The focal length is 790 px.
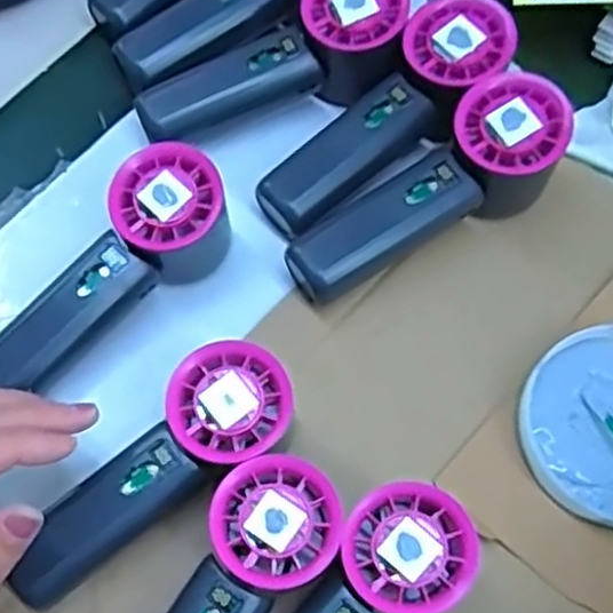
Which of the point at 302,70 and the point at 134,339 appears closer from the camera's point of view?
the point at 134,339

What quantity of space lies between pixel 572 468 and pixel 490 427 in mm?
45

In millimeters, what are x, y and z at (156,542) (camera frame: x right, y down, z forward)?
(-74, 117, 374)

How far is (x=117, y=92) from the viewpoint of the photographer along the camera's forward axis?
485mm

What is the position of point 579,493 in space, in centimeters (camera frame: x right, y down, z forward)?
(13.3, 9.3, 39.1)

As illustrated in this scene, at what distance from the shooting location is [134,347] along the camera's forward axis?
418 millimetres

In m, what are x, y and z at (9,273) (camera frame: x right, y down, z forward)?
(-0.166, -0.017, 0.436)

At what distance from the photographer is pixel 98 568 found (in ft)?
1.200

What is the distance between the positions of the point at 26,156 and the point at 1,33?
9.3 centimetres

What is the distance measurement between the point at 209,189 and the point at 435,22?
15.7 centimetres

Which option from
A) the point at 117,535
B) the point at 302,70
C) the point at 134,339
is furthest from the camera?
the point at 302,70

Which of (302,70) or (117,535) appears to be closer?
(117,535)

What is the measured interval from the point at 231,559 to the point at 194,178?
0.189m

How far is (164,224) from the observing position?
393 mm

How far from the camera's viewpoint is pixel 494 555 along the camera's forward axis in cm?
38.2

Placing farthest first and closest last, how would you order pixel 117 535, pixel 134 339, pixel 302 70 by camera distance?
pixel 302 70 → pixel 134 339 → pixel 117 535

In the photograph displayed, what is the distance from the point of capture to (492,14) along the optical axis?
1.495ft

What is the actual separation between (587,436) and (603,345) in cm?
5.0

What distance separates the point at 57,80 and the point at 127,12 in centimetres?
5.8

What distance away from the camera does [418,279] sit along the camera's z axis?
444mm

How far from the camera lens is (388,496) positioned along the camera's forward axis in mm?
339

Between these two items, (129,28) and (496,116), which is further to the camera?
(129,28)

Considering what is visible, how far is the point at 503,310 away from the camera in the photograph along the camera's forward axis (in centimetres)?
43.9
